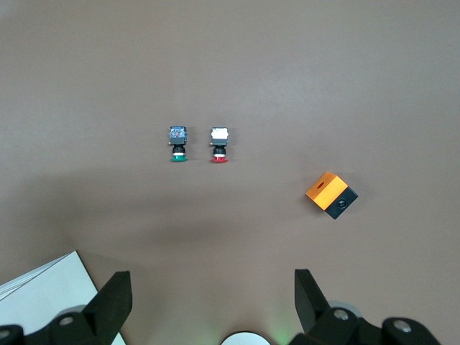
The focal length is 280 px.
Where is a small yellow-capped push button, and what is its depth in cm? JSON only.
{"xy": [329, 192], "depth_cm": 58.2}
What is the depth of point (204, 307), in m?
0.712
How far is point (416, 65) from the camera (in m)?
0.611
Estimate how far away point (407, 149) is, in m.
0.637
